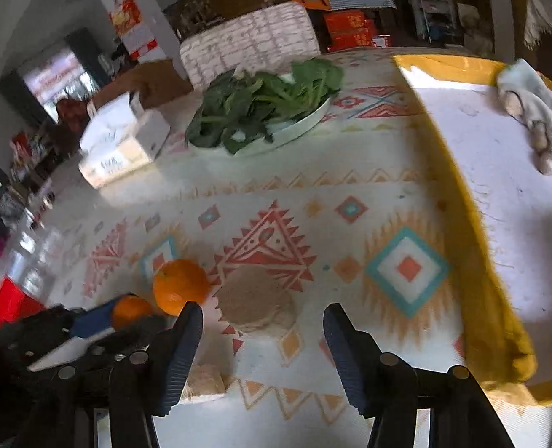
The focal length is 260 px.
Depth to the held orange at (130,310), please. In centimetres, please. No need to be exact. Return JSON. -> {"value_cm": 14}
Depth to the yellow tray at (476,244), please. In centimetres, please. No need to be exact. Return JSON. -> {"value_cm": 8}
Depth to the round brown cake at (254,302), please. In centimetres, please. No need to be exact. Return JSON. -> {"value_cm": 11}
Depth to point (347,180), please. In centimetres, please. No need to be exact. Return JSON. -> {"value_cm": 18}
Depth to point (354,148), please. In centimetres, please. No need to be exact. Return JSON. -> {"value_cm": 21}
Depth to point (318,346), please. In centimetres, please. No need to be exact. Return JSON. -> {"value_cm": 12}
